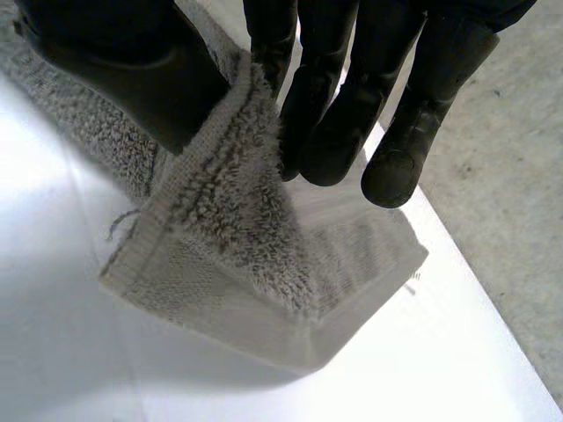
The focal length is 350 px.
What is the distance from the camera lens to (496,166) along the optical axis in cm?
51.7

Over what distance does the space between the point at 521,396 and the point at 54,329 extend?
48.2cm

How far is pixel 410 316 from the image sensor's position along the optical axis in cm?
30.1

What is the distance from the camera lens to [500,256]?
518 mm

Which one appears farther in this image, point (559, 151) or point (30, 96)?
point (559, 151)

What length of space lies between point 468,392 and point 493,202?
32.0 cm

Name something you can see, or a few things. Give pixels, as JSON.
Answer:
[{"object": "towel", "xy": [238, 229]}]

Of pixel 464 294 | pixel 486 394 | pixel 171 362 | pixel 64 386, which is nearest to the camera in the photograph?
pixel 64 386

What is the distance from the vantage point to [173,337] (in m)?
0.143

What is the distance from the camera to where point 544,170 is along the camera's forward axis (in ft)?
1.580

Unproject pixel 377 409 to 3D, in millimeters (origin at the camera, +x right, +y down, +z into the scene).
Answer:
(60, 121, 207)

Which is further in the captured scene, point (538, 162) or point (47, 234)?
point (538, 162)

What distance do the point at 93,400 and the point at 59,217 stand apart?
0.069 metres

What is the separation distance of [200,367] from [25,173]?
0.105 metres

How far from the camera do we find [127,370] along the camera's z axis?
0.409 ft

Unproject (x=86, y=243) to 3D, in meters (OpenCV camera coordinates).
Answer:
(-0.077, 0.014, 0.138)

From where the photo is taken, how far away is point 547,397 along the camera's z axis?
469 millimetres

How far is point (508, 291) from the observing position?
514 mm
